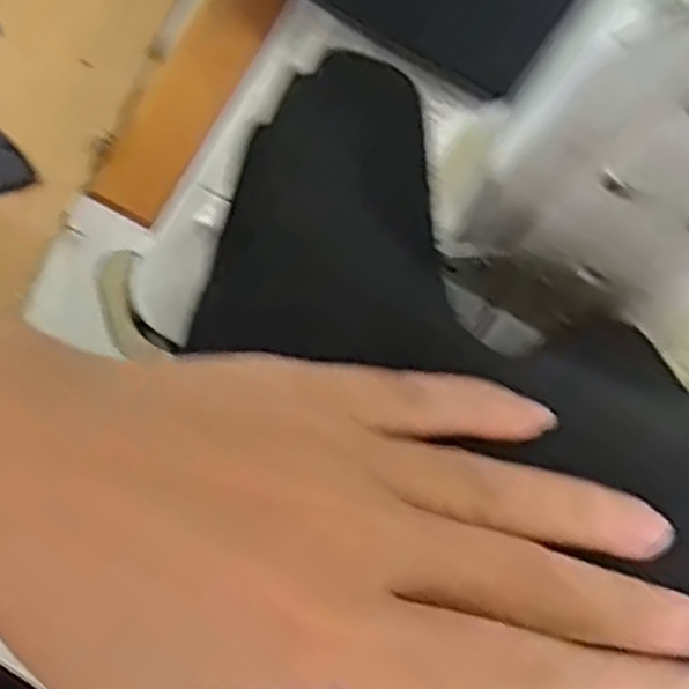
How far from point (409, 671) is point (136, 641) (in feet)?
0.164

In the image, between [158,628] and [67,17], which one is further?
[67,17]

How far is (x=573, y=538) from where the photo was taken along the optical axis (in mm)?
195

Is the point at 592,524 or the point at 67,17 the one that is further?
the point at 67,17

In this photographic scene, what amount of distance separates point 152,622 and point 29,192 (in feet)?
0.621

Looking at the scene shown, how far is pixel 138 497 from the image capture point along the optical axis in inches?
5.93

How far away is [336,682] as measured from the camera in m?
0.155

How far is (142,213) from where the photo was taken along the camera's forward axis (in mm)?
300

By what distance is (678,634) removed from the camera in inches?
7.67

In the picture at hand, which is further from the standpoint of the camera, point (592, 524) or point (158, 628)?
point (592, 524)

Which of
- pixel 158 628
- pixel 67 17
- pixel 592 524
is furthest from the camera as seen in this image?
pixel 67 17

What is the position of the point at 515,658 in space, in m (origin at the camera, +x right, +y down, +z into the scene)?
(0.029, 0.058, 0.163)

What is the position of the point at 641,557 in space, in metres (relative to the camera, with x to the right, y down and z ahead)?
(0.062, 0.047, 0.201)

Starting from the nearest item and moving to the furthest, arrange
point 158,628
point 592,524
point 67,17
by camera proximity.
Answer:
point 158,628 → point 592,524 → point 67,17

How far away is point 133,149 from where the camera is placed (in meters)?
0.301

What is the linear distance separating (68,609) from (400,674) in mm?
62

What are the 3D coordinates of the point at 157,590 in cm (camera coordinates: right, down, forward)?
(-3.4, 4.5, 14.8)

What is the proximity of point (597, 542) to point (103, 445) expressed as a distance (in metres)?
0.110

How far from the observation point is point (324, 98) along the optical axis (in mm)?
214

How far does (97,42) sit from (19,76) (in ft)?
0.106

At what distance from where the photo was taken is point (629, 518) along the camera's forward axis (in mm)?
202

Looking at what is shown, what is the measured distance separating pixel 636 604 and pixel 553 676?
3.8cm

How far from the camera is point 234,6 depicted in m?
0.325
